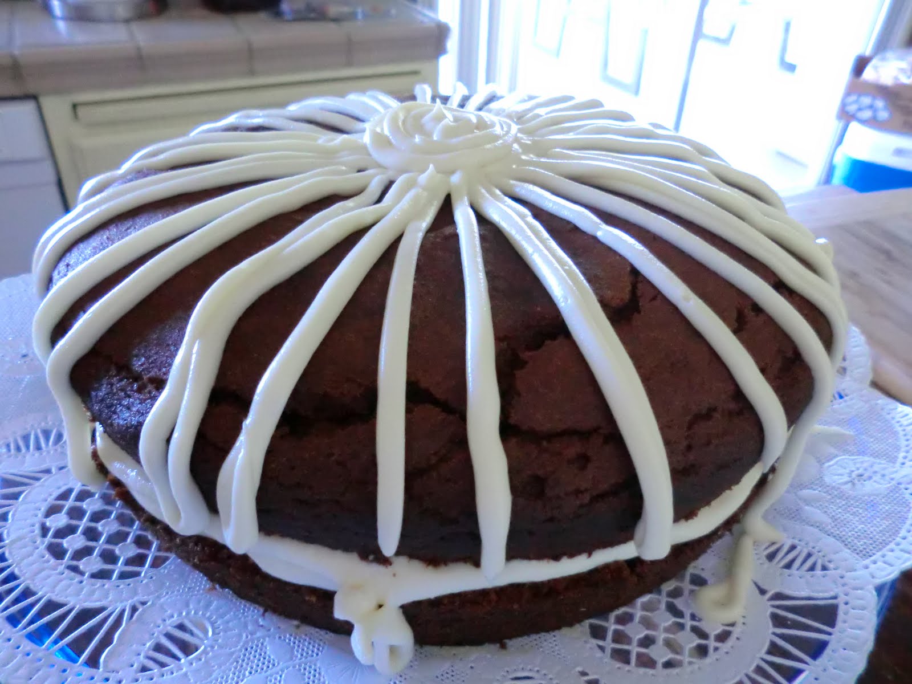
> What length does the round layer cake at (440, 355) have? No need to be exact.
24 centimetres
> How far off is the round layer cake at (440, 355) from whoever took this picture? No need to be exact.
29 centimetres
